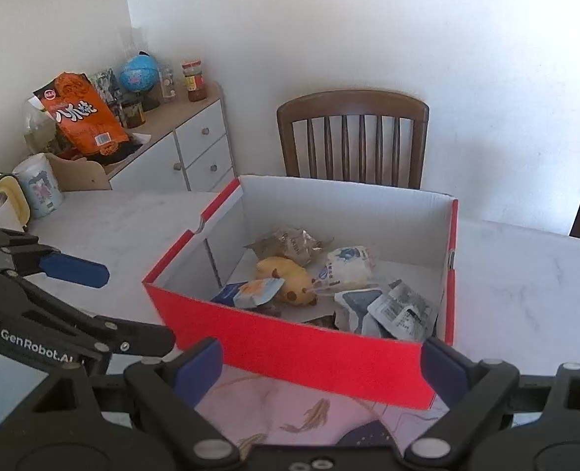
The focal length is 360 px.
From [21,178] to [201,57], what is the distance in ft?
2.422

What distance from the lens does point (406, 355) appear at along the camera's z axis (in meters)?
0.247

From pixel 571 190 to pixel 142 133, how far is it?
138.4 cm

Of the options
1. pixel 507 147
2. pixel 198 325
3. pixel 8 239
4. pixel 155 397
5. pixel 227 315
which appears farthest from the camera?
pixel 507 147

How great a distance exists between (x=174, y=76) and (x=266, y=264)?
107.5 cm

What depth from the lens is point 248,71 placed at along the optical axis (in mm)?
1127

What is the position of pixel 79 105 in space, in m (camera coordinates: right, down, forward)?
(-0.460, -0.286, 0.673)

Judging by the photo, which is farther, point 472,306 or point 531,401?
point 472,306

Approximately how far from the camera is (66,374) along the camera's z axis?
0.251ft

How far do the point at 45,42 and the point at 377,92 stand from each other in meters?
1.007

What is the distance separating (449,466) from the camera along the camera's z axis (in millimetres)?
48

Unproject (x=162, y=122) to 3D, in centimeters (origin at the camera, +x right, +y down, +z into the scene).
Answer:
(-38.3, -33.7, 102.1)

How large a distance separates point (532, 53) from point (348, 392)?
3.439 ft

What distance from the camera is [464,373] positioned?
9.1cm

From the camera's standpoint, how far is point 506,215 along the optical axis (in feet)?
3.735

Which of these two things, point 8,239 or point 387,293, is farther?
point 387,293

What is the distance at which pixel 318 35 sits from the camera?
39.04 inches

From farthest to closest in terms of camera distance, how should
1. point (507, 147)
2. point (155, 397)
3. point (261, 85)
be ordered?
1. point (261, 85)
2. point (507, 147)
3. point (155, 397)

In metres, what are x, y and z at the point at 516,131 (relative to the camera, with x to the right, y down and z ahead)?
(0.695, -0.335, 0.958)

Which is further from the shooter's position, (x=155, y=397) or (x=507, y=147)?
(x=507, y=147)

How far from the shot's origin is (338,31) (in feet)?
3.170

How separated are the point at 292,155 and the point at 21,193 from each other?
2.520ft

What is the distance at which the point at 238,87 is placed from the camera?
117.2 centimetres
